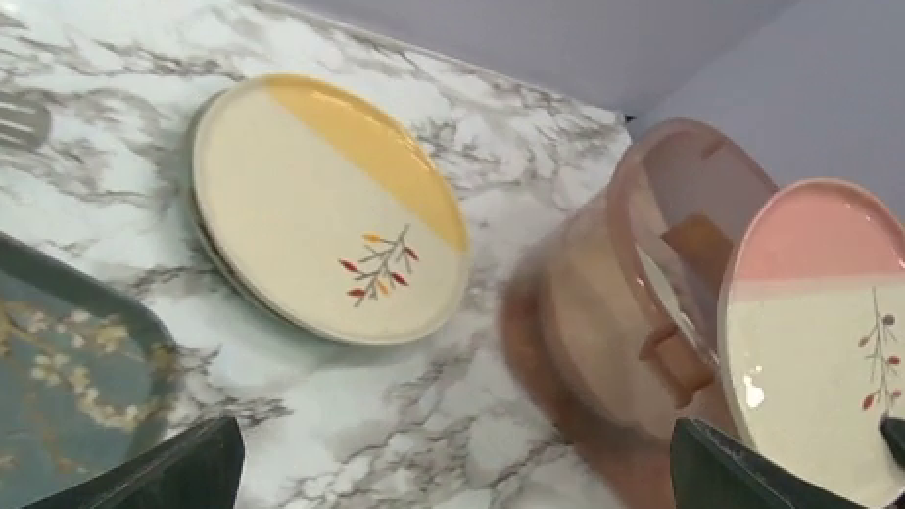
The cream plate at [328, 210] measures twenty centimetres across.
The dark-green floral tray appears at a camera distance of thirty-seven centimetres.
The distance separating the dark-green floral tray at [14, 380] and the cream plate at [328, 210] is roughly twenty-two centimetres.
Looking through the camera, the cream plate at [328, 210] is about fifty-one centimetres away.
